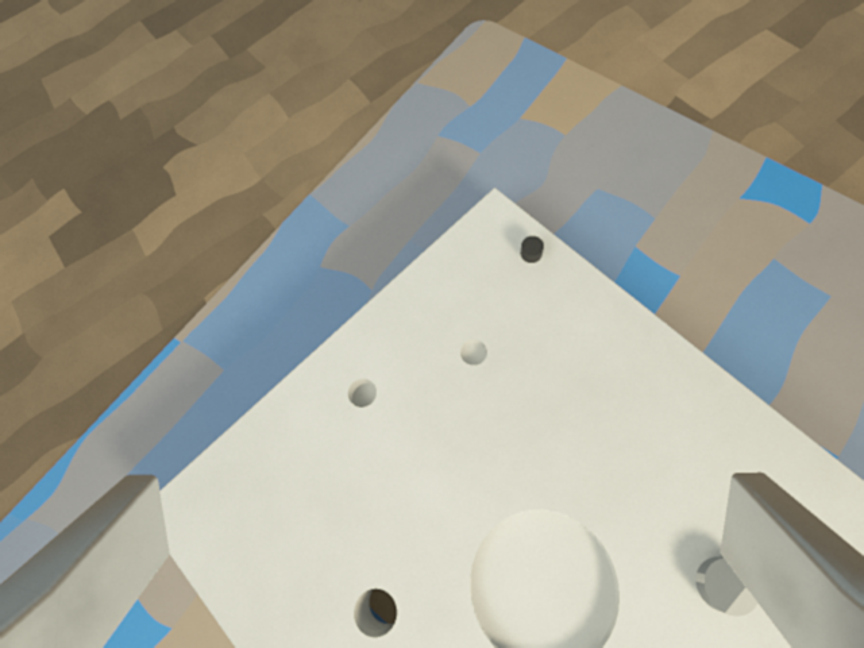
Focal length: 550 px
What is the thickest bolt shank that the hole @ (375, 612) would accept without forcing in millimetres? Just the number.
16
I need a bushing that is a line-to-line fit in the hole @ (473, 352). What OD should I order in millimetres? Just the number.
11
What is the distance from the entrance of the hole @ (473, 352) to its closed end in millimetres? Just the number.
4
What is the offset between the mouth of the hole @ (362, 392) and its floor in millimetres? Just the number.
8
